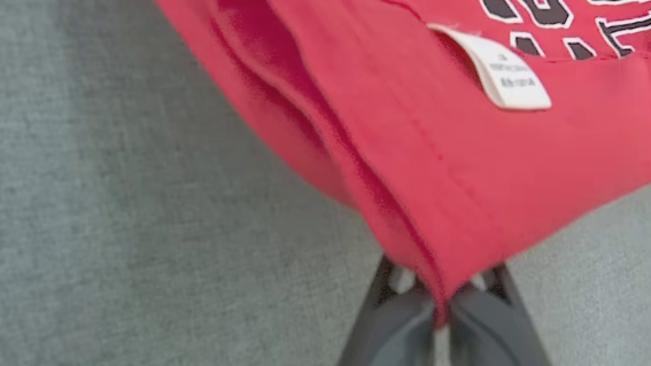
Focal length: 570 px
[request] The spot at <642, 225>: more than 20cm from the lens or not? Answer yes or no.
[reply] yes
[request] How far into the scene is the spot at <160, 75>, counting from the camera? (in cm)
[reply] Estimated at 16.5cm.
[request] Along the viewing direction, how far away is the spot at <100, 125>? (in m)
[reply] I'd say 0.155m.
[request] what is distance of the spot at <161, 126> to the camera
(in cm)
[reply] Close to 16.2cm.
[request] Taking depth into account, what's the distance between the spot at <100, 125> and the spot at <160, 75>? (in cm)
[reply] About 2.1cm apart.
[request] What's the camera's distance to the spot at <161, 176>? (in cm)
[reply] Around 16.0cm.
